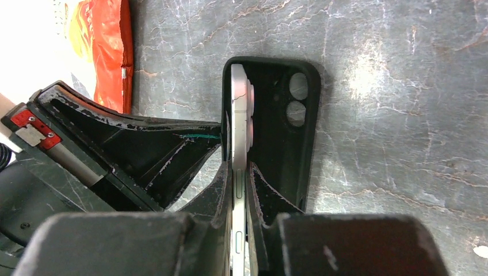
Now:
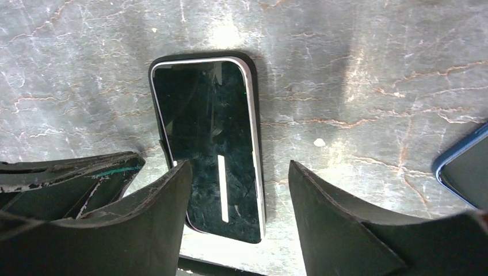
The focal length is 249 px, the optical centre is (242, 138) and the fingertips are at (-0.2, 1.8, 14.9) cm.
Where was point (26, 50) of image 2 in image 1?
[181, 64]
